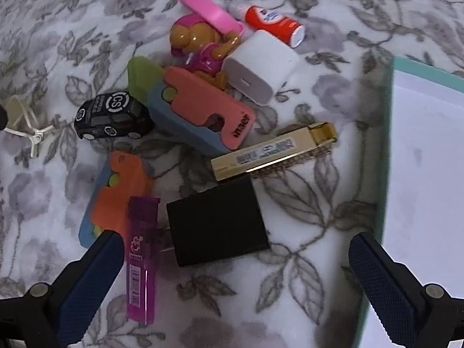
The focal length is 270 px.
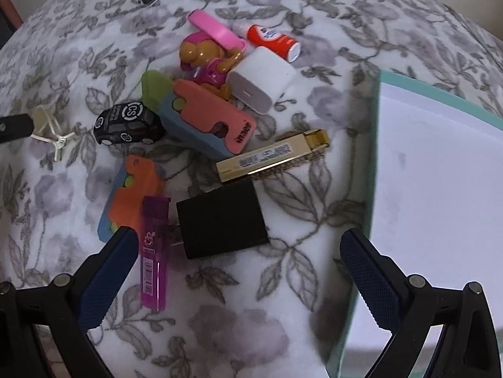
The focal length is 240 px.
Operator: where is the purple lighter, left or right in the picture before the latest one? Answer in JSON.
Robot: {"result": "left"}
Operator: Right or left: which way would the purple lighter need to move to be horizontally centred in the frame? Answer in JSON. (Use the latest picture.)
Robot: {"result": "right"}
